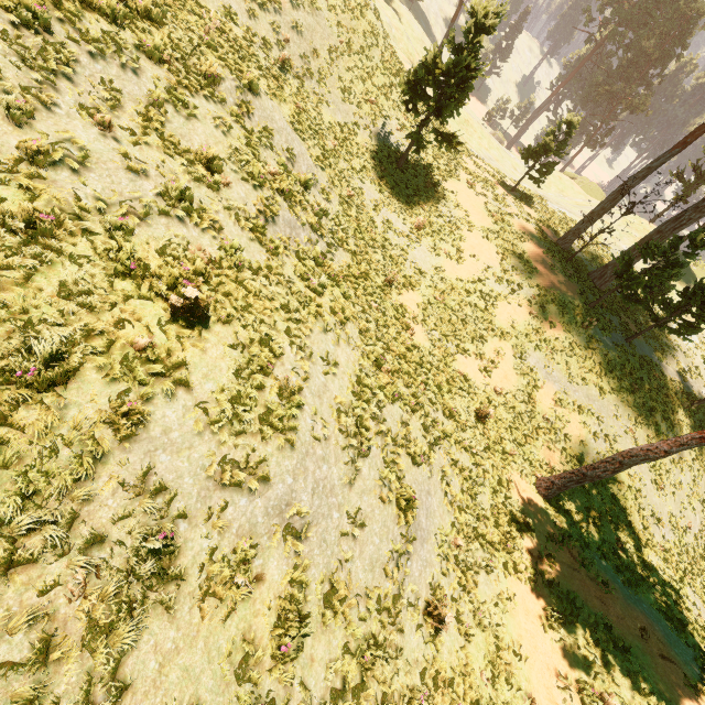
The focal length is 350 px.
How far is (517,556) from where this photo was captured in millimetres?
12469

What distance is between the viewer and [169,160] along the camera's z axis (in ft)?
26.3

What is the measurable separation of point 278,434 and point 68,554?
125 inches

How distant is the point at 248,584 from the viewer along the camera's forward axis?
526 centimetres

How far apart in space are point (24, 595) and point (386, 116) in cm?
2747

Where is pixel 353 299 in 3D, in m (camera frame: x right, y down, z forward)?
(0.02, -1.90, 12.53)

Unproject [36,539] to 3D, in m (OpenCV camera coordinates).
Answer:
(-3.27, 1.94, 3.65)

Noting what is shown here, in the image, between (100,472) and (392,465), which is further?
(392,465)

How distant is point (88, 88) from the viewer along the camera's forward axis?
7090 mm

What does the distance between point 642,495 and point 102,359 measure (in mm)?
23517

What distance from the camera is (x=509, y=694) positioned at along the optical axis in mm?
9031

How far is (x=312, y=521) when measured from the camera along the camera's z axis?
6504mm

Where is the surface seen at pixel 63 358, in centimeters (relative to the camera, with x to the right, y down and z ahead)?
(-369, 8, 450)

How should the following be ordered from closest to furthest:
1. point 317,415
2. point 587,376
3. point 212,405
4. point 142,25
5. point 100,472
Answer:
point 100,472, point 212,405, point 317,415, point 142,25, point 587,376

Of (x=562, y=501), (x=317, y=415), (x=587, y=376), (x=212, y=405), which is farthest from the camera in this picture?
(x=587, y=376)

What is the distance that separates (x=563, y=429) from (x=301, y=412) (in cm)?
1568

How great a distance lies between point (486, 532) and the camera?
12.0 meters

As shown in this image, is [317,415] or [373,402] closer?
[317,415]

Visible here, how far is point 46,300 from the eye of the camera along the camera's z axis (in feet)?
15.4

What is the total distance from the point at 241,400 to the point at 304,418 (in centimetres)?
153

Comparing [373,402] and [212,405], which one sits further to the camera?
[373,402]

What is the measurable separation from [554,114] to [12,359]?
320 feet

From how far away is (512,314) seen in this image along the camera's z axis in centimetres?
1947
